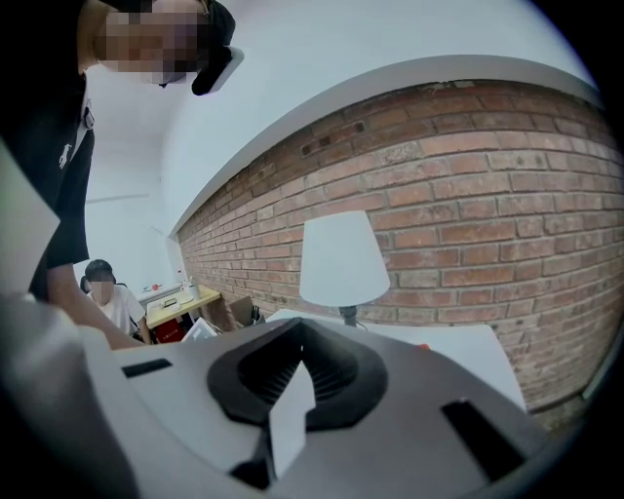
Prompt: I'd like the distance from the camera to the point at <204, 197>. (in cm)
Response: I'd estimate 76.7cm.

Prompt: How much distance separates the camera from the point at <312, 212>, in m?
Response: Roughly 0.498m from the viewpoint.

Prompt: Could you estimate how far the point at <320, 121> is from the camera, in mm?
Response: 406mm from the camera.

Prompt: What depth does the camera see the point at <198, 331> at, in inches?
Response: It's 7.3in away.

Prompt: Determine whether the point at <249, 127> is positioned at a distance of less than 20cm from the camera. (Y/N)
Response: N

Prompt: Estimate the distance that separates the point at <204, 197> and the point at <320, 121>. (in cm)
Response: ~78.1cm

